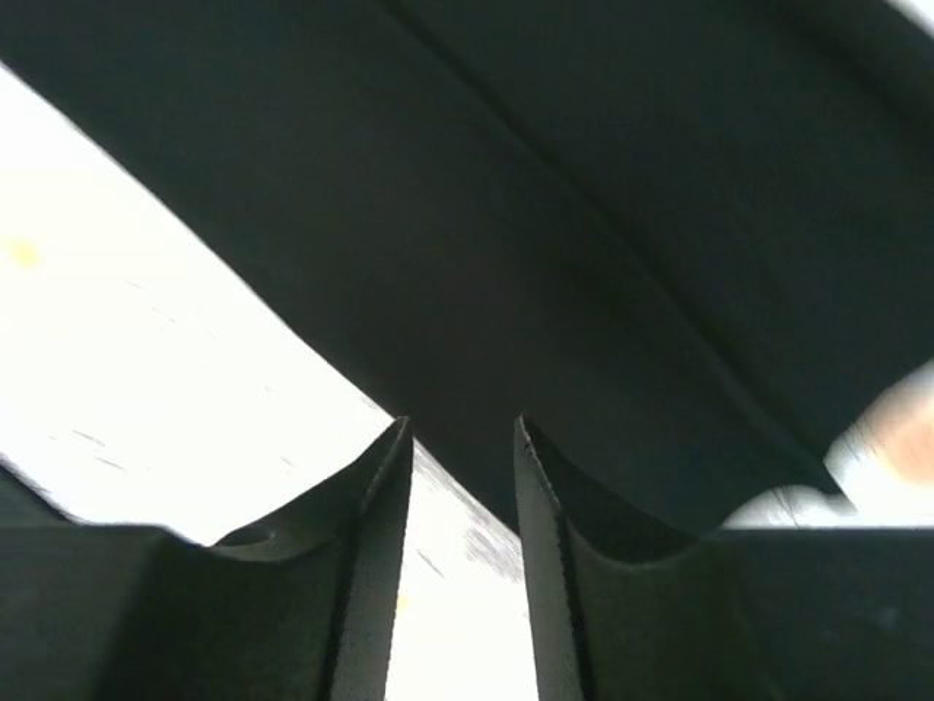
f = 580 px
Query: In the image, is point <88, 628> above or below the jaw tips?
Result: Below.
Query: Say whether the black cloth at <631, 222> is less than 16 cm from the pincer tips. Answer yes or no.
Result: Yes.
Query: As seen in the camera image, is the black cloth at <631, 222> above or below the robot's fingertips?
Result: Above.
